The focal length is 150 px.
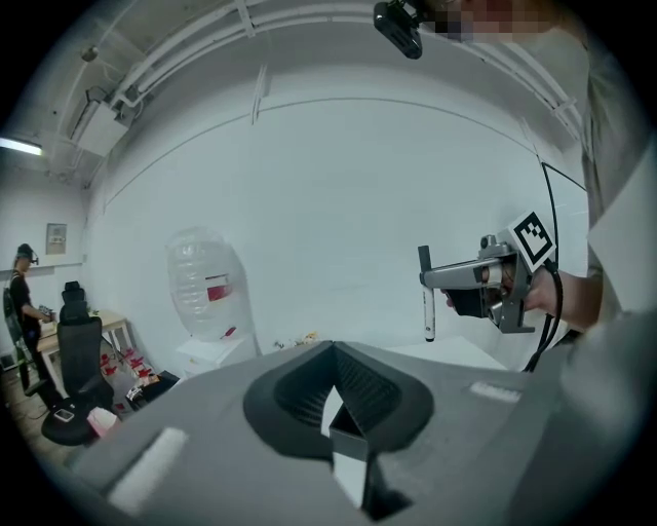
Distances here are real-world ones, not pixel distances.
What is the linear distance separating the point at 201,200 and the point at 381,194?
0.98 meters

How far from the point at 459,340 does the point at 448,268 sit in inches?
30.22

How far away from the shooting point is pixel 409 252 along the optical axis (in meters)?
0.68

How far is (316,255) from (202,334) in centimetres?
61.8

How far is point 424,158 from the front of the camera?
64.3 centimetres

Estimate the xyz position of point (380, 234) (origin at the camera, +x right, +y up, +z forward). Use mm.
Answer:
(230, 134, 682)

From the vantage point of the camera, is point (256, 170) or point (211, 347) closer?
point (211, 347)

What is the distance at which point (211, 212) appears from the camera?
0.71 meters

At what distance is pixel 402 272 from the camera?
687 mm

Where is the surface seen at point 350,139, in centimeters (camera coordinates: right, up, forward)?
(10.4, 63.3, 65.7)

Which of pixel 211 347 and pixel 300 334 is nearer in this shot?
pixel 211 347

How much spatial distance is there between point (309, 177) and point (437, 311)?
93.1cm

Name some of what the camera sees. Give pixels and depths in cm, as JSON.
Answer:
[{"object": "marker", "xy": [430, 309], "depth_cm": 19.4}]

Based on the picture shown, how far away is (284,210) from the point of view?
0.69 m

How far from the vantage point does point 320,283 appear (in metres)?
0.71

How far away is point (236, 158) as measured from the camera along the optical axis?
687 mm

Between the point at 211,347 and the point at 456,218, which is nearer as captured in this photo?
the point at 211,347

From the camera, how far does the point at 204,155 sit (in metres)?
0.69
